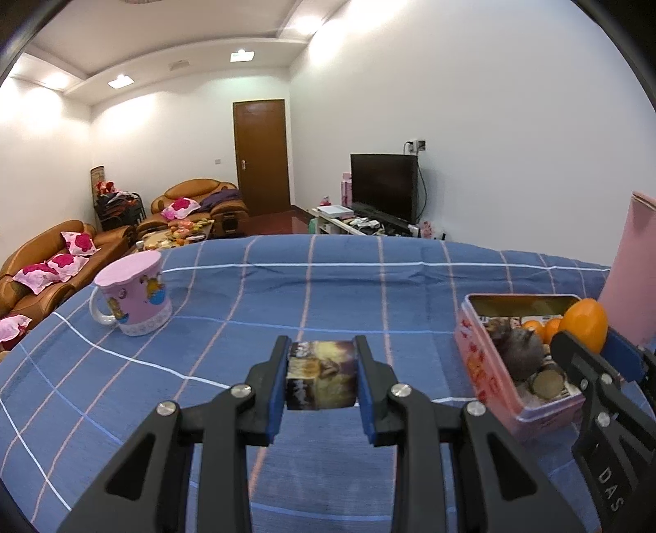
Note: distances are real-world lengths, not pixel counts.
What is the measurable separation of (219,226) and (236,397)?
10.836 ft

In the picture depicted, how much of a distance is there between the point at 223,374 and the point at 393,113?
78.81 inches

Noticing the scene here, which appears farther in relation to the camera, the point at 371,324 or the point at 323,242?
the point at 323,242

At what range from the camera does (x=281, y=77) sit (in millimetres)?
3345

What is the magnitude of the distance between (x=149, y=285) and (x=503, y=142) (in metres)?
1.428

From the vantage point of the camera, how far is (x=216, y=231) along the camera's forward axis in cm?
302.3

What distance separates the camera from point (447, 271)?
0.948 feet

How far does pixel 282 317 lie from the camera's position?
28.5 centimetres

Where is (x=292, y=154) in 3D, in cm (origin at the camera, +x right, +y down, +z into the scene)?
(-50.8, -224.5, 406.1)

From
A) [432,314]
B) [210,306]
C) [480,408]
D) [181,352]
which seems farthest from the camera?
[210,306]

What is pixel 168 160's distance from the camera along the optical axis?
3.224m

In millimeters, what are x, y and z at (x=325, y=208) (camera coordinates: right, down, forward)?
(47, -666, 2265)

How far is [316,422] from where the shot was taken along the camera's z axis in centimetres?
16.7

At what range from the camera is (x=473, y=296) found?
0.230 m

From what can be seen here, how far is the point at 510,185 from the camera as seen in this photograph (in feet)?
2.948

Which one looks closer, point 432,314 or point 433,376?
point 433,376

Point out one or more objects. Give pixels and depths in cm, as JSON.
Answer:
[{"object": "small printed cube", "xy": [321, 375], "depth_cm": 9.7}, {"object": "desk", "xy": [328, 295], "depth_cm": 30.1}, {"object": "pink mug", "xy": [133, 297], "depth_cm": 23.8}]

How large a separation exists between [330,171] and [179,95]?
3.040 metres
